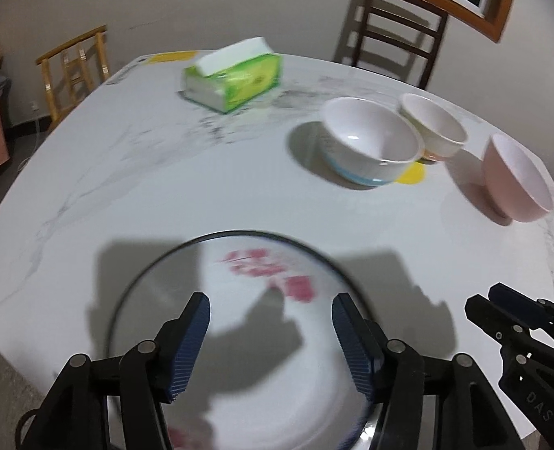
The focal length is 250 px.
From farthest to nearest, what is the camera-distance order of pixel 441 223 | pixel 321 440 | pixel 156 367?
pixel 441 223 > pixel 321 440 > pixel 156 367

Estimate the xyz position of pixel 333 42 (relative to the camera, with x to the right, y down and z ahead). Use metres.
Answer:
(0.248, -0.794, 0.860)

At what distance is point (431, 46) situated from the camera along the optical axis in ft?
2.466

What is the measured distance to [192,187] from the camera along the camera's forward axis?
0.252 meters

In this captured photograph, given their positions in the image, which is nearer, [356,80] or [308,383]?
[308,383]

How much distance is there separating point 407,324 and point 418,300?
2.8 cm

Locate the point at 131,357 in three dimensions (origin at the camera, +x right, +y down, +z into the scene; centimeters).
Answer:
(-4.8, 4.3, 6.4)

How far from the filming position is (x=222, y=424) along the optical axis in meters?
0.136

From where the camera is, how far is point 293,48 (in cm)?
90.4

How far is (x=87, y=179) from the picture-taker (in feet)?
0.831

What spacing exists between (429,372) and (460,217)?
279 millimetres

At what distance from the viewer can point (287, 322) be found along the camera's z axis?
179 mm

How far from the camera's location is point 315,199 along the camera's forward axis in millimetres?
254

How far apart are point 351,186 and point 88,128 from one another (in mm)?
423

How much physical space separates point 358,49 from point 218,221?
0.958 meters

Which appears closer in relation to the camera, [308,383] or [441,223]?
[308,383]

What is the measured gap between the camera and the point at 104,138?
0.297 m
